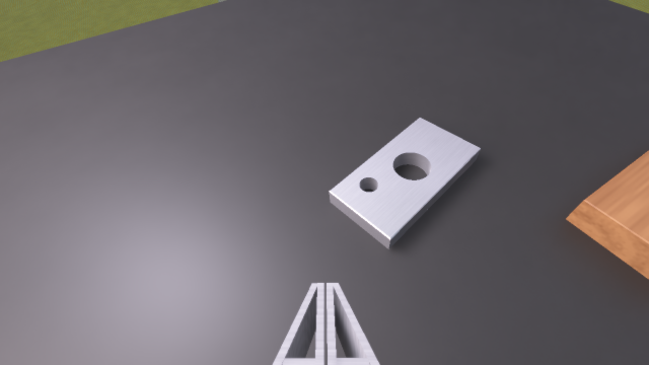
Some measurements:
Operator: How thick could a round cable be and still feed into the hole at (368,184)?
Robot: 0.01 m.
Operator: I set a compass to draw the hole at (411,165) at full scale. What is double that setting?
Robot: 0.02 m.
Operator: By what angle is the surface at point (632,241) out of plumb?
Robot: 0 deg.
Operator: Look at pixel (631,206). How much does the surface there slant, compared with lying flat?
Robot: 0 deg.
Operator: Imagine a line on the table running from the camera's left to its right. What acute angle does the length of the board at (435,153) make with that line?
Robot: 44 deg.
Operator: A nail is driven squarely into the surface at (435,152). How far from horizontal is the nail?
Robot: 90 deg.
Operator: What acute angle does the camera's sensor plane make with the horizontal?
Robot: 39 deg.
